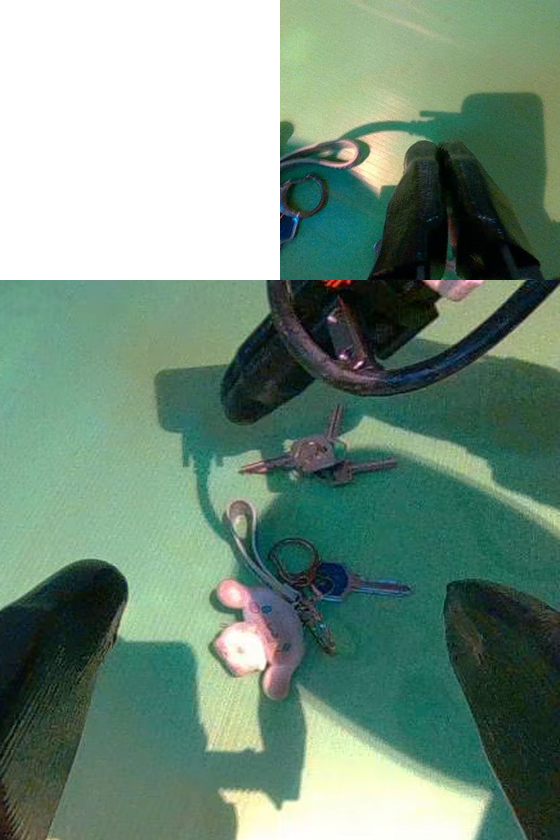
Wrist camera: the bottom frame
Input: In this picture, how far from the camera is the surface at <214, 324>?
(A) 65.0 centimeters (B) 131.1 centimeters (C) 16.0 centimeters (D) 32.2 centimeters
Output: (D)
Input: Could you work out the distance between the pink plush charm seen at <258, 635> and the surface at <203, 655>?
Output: 2.7 centimeters.
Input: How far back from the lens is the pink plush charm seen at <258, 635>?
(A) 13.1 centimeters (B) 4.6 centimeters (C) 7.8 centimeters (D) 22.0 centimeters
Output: (D)
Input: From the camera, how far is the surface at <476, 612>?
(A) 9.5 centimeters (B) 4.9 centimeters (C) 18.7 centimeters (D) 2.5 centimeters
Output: (A)
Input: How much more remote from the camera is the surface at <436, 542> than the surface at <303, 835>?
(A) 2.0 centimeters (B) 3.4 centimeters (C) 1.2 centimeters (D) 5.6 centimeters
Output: (D)
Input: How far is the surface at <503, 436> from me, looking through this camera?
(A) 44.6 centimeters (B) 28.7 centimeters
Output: (B)
